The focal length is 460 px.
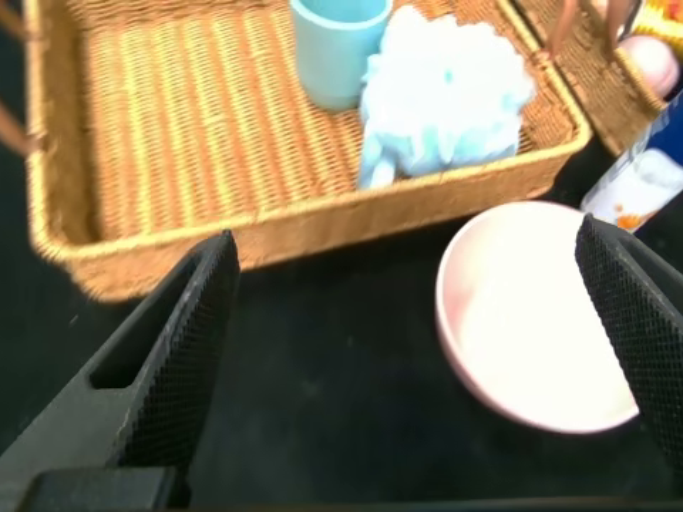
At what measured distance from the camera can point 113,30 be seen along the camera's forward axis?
0.448m

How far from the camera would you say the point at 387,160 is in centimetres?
35.4

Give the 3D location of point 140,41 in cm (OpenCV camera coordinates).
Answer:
(-19.0, -20.3, 44.5)

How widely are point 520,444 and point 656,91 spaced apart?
354 millimetres

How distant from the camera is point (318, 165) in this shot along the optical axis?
39.4cm

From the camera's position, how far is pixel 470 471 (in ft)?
0.967

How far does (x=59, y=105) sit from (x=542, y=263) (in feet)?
1.251

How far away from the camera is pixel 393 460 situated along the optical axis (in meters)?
0.296

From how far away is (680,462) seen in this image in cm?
7.8

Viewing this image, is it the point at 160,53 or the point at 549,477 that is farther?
the point at 160,53

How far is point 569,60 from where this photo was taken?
1.501 feet

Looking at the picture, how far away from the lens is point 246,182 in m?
0.383

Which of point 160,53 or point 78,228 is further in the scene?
point 160,53

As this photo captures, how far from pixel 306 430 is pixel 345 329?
74 mm

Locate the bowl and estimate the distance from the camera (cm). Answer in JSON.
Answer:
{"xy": [535, 334], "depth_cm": 33.0}

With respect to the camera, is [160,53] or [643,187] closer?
[643,187]

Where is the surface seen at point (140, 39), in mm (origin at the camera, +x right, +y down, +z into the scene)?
(-191, -206, 446)

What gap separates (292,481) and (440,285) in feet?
0.501
